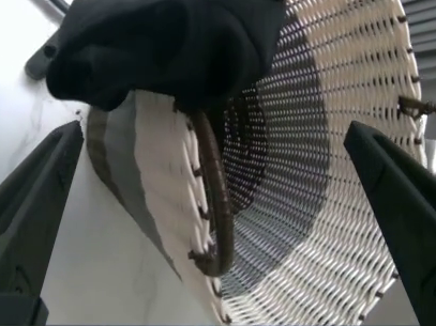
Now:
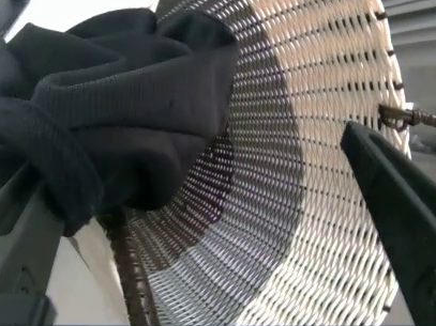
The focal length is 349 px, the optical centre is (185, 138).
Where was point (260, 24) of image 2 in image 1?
[302, 29]
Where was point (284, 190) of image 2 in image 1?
[311, 179]
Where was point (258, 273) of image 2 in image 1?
[281, 249]
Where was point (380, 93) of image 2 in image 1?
[400, 86]
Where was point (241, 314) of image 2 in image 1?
[263, 282]
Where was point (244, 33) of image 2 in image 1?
[288, 38]
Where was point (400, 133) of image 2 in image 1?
[415, 120]
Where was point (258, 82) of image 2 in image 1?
[296, 82]
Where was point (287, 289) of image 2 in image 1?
[306, 262]
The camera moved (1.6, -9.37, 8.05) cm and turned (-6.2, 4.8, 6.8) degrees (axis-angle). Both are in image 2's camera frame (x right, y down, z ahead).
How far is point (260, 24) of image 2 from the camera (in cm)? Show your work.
Match in image 1: (302, 29)
Lens distortion: small
With the camera's turn undone = (302, 29) rotated by (6.2, -4.8, -6.8) degrees = (258, -23)
Shift in y = -23 - 24 = -47 px
Pixels from centre = -23 - 138 = -161 px
Depth = (focal length * move down - pixels from centre * move ahead) / shift = (349 * (-9.37) - (-161) * 8.05) / (-47) = (-3270.13 - (-1296.05)) / (-47) = -1974.08 / (-47) = 42.0 cm
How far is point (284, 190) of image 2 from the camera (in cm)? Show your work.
Match in image 1: (311, 179)
Lens distortion: small
With the camera's turn undone = (311, 179) rotated by (6.2, -4.8, -6.8) degrees = (280, 128)
Shift in y = 128 - 190 = -62 px
Pixels from centre = 128 - 138 = -10 px
Depth = (focal length * move down - pixels from centre * move ahead) / shift = (349 * (-9.37) - (-10) * 8.05) / (-62) = (-3270.13 - (-80.5)) / (-62) = -3189.63 / (-62) = 51.4 cm
